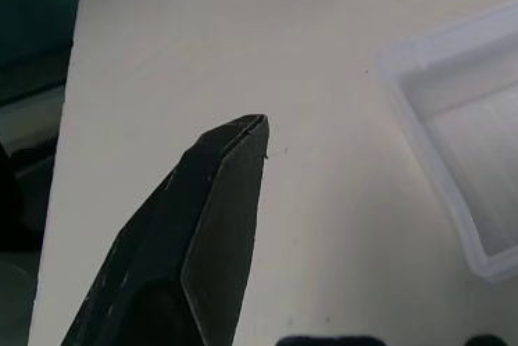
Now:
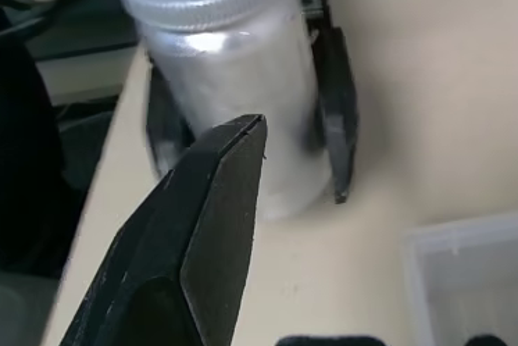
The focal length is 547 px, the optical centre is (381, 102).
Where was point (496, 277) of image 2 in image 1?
[504, 97]
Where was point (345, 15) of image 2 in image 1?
out of view
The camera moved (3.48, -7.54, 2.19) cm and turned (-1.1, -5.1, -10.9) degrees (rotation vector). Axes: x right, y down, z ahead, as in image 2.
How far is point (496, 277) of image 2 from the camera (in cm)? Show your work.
Match in image 1: (504, 97)
Lens distortion: small
Without the rotation = (504, 97) rotated by (1.1, 5.1, 10.9) degrees = (556, 115)
Shift in y = 115 - 277 = -162 px
Pixels from centre = 115 - 102 = 13 px
Depth = (focal length · move down - pixels from centre · move ahead) / shift = (547 · (-7.54) - 13 · 2.19) / (-162) = (-4124.38 - 28.47) / (-162) = -4152.85 / (-162) = 25.6 cm
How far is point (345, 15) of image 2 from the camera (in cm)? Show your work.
Match in image 1: out of view, so can't triangulate
Depth ≈ 44.1 cm
